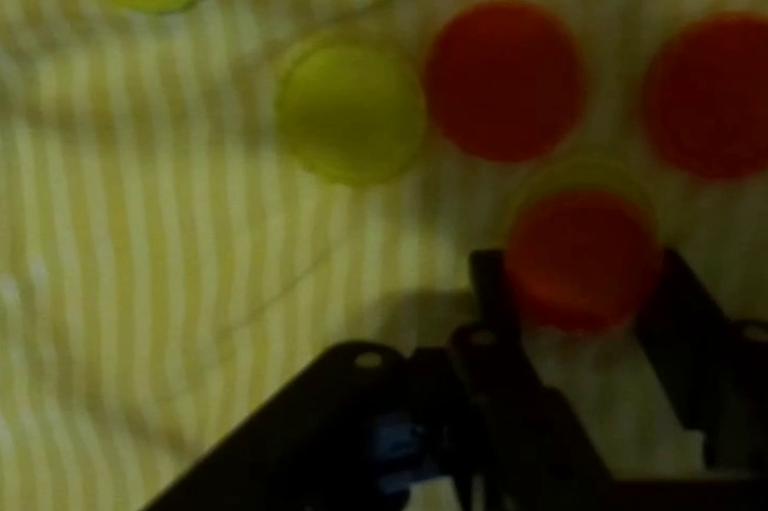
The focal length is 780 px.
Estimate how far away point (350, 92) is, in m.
0.16
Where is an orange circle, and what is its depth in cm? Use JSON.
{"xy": [584, 258], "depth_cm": 14.5}
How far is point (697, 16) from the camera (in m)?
0.15
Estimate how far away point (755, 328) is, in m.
0.13
